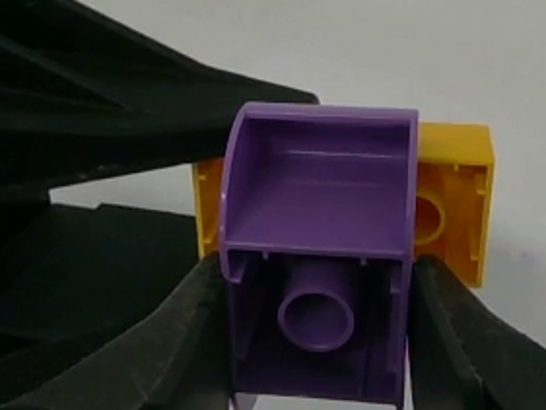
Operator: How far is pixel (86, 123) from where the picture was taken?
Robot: I'd say 0.153 meters.
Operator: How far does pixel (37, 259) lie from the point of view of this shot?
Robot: 0.193 meters, roughly.
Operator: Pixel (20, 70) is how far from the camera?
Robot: Its depth is about 0.167 meters.
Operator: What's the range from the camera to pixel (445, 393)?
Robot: Looks like 0.096 meters.
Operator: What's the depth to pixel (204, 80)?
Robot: Pixel (204, 80) sits about 0.173 meters away.
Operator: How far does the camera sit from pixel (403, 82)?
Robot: The depth is 0.451 meters.
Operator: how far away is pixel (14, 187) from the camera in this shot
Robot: About 0.151 meters.
